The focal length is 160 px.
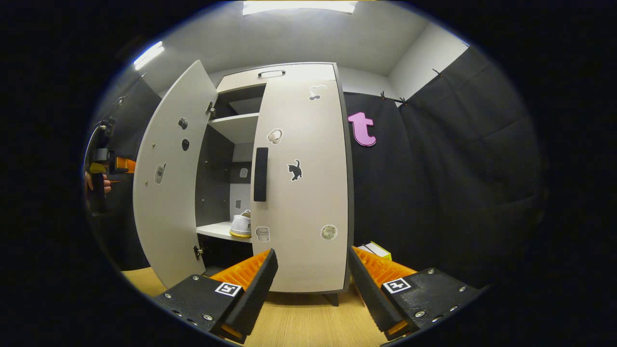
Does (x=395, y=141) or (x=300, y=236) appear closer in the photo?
(x=300, y=236)

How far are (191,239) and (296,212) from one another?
1.261 ft

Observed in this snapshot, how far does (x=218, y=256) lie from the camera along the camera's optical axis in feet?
1.596

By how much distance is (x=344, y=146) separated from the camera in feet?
1.373

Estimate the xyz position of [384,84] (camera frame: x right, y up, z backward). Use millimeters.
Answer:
(1069, 1500, -1624)

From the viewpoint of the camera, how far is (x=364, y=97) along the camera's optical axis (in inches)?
39.61

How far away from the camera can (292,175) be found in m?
0.402

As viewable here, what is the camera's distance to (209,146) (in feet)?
1.685

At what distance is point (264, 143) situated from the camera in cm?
41.9

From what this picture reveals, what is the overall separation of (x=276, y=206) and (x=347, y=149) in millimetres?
262

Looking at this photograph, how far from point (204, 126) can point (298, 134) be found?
0.369 meters

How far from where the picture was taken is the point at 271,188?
0.395 metres

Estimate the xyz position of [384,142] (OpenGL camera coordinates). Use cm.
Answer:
(50.2, 26.3, -91.4)

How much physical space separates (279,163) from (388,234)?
0.797m

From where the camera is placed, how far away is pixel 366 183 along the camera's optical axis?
2.794 ft

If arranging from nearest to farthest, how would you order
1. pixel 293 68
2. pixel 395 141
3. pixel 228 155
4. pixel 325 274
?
pixel 325 274
pixel 293 68
pixel 228 155
pixel 395 141

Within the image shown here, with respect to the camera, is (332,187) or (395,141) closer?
(332,187)

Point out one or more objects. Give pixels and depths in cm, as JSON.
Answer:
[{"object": "shoe cabinet", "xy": [270, 77], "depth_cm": 48.7}, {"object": "yellow box", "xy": [376, 249], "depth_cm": 47.4}, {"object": "white shoe", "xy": [241, 225], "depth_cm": 40.9}]
